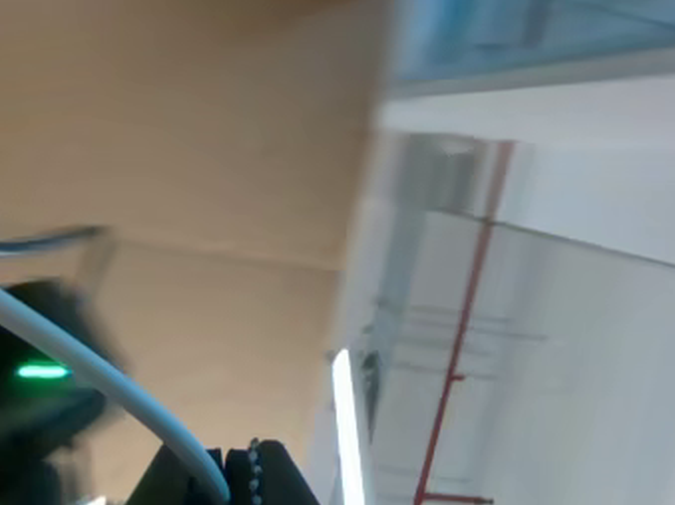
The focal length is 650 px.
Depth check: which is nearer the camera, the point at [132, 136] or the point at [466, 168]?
point at [132, 136]
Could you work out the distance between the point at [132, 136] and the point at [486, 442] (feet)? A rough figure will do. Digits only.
10
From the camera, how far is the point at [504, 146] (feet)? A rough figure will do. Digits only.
11
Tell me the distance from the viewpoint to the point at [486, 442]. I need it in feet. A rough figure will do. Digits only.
11
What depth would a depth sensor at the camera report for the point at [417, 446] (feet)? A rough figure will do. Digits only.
11
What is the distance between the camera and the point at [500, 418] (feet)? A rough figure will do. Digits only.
11
